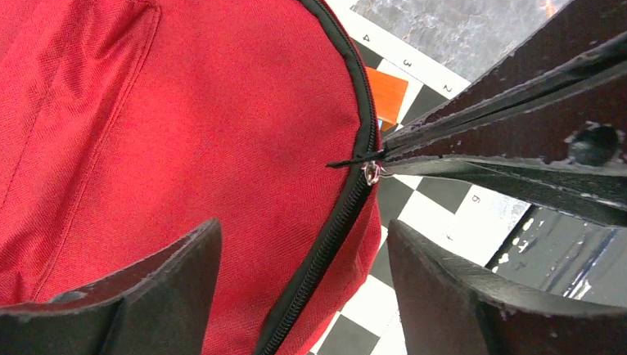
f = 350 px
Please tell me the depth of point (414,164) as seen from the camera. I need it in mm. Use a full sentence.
The camera is separated from point (414,164) by 119 mm.
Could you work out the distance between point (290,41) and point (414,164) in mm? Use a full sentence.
The distance from point (290,41) to point (414,164) is 103 mm.
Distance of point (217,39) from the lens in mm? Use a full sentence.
Measured from the camera, point (217,39) is 204 mm away.
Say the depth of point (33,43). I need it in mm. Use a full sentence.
The distance between the lens and point (33,43) is 206 mm.
